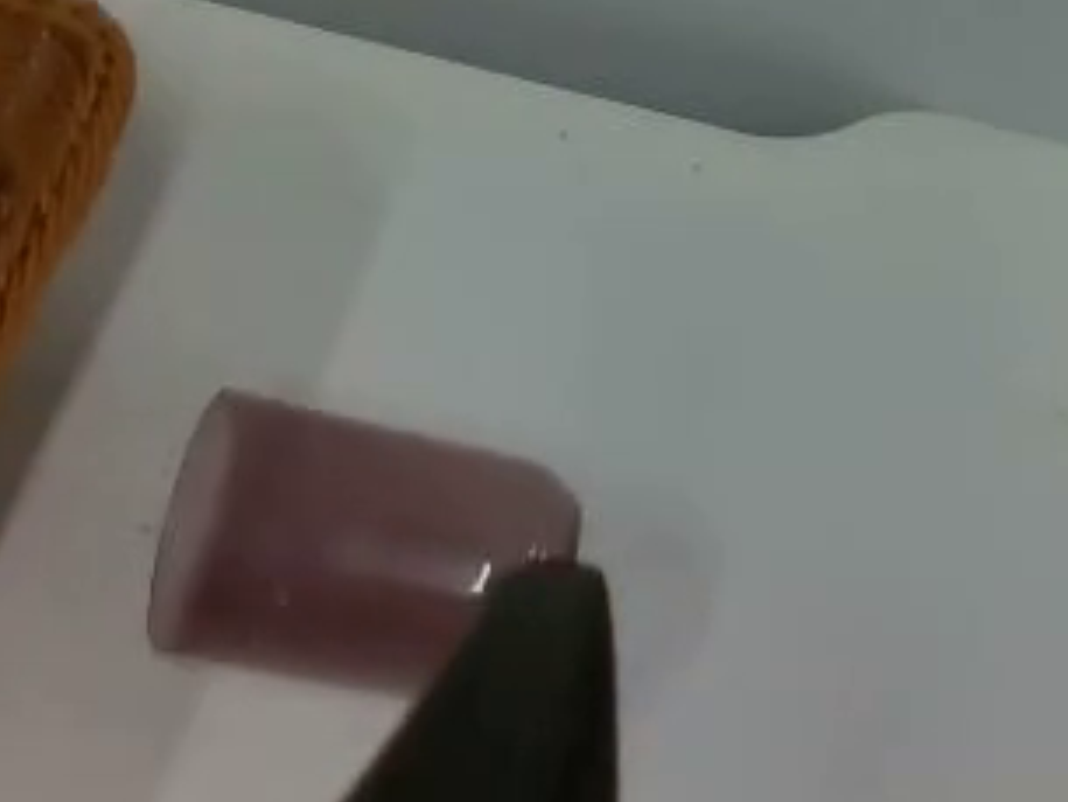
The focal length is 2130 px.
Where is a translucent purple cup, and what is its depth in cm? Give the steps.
Position in the image: (337, 548)
Opposite edges: (336, 677), (394, 432)
Size in pixels = √((394 − 336)² + (677 − 432)²) = 252 px
Physical size ≈ 6.3 cm
Distance from the camera = focal length × physical size / size in pixels = 2130 × 6.3 / 252 = 53.2 cm
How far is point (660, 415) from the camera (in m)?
0.636
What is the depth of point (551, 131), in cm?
70.8
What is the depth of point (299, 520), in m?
0.528
